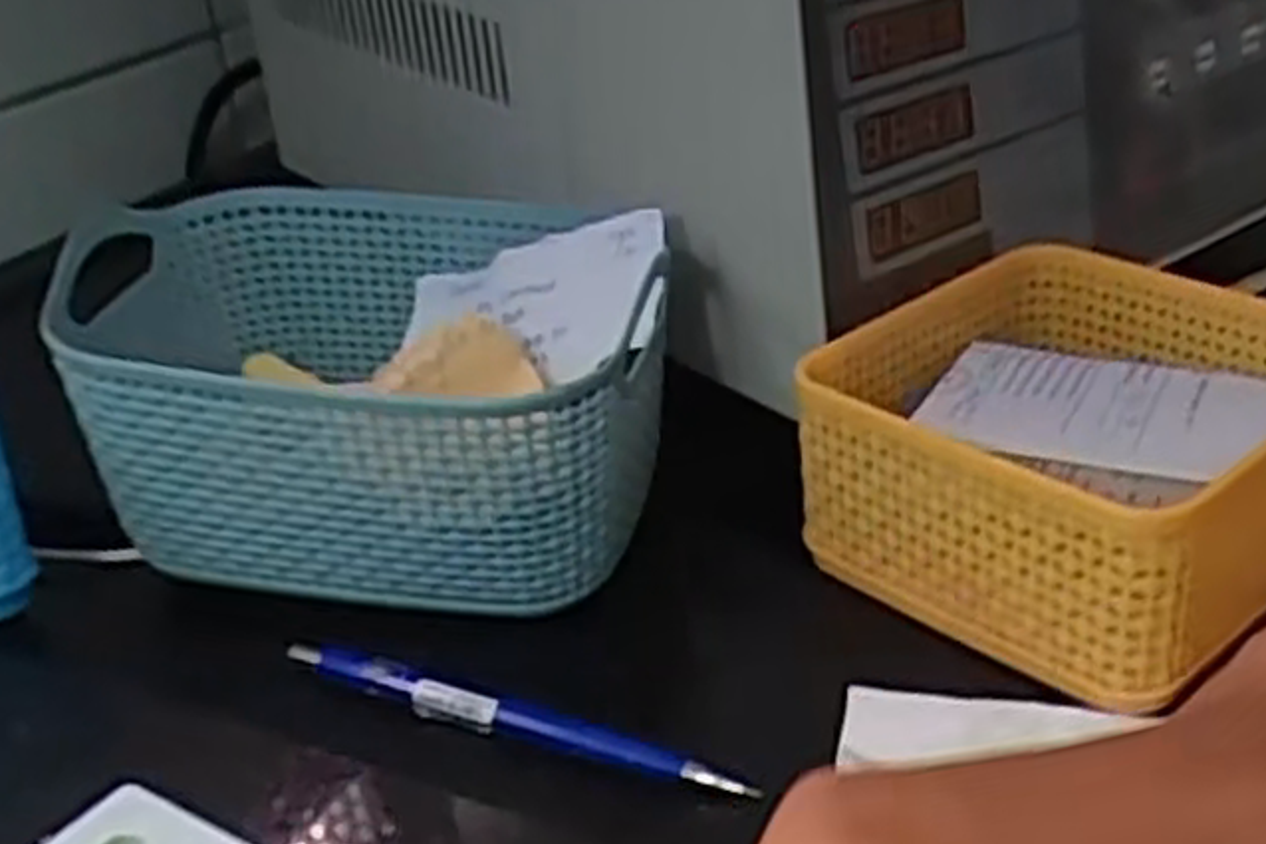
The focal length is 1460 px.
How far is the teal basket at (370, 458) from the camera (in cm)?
44.5
